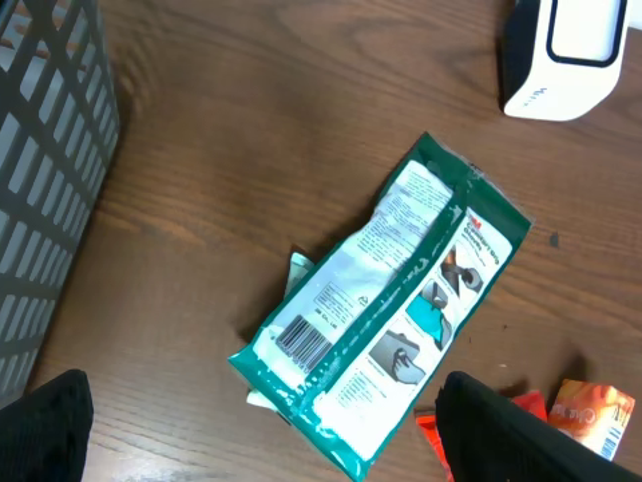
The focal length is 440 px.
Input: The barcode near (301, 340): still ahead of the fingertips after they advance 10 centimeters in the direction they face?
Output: yes
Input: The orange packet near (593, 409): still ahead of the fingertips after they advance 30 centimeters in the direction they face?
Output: no
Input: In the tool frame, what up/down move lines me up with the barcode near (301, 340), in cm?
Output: down: 14.6
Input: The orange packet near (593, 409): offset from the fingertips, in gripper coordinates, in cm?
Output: right: 27.1, down: 20.4, forward: 18.4
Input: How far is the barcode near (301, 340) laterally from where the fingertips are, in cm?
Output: right: 3.1
